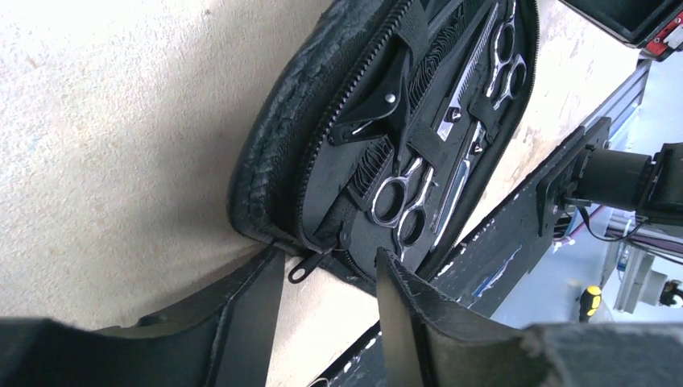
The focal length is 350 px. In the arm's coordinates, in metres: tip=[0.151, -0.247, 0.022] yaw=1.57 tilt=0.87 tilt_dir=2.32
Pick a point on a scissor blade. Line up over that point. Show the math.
Scissor blade: at (444, 129)
Where the gripper would land: (324, 251)
Offset right in the image ≈ 0.090 m
Offset up in the image ≈ 0.046 m
Image right, in the arm's axes = (cos(yaw), sin(yaw)) = (cos(1.57), sin(1.57)) = (0.001, 1.000)
Image up, in the arm's axes = (-sin(yaw), cos(yaw)) = (-1.000, 0.001)
Move = offset right × image right + offset up × image up = 0.090 × (0.001, 1.000) + 0.046 × (-1.000, 0.001) = (-0.046, 0.090) m
New position = tip + move = (0.151, -0.247) + (-0.046, 0.090) = (0.105, -0.157) m
Length of the move = √((-0.046)² + 0.090²) = 0.101 m
Lined up already (within 0.02 m)? 0.101 ≥ 0.02, so no
